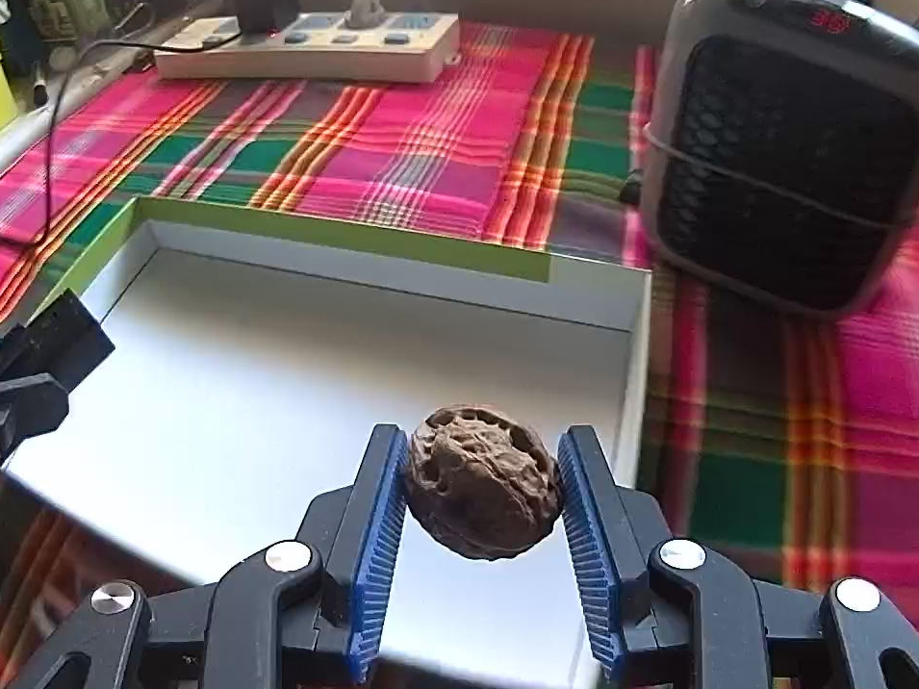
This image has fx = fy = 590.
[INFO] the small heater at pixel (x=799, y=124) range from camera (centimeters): 18.3
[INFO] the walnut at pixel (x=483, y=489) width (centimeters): 3.0
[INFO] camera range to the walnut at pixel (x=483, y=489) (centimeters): 10.1
